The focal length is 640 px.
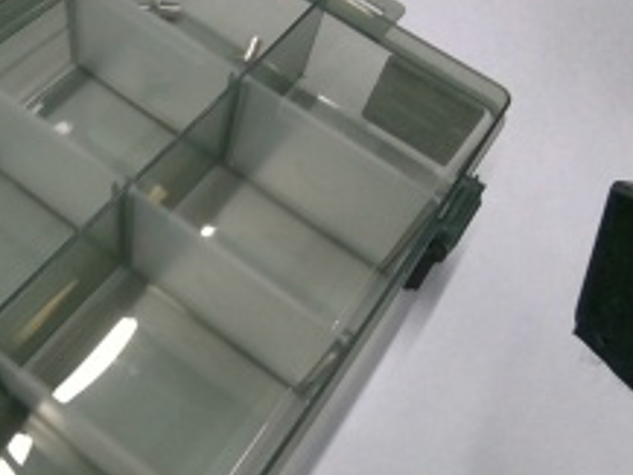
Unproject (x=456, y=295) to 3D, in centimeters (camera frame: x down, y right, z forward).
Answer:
(1.8, 4.2, 20.4)

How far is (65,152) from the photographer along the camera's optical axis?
15.1 centimetres

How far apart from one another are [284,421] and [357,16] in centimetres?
12.4

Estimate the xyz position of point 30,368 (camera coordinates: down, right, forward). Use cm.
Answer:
(3.4, -7.5, 15.6)

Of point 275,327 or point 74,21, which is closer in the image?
point 275,327

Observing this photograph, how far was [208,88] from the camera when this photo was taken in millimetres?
184

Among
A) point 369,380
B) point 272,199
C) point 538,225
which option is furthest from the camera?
point 538,225

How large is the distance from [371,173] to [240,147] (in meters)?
0.045

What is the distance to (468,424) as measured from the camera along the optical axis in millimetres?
183

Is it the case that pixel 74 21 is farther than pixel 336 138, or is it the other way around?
pixel 74 21

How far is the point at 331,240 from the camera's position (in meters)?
0.202

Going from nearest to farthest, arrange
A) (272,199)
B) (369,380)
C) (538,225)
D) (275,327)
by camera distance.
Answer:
(275,327) → (369,380) → (272,199) → (538,225)

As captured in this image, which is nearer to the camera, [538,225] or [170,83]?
[170,83]

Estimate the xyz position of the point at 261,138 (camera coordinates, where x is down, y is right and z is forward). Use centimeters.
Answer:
(-2.9, -1.7, 18.7)

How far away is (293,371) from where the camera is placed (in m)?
0.168

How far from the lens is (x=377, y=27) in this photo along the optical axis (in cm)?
20.1

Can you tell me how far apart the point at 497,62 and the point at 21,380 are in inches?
8.59

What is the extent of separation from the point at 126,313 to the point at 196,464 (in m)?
0.046

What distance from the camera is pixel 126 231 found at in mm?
161

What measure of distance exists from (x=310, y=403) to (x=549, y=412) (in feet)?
0.300

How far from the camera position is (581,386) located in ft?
0.654

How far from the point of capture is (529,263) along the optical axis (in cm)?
21.8

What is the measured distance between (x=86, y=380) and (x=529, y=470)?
0.406 ft
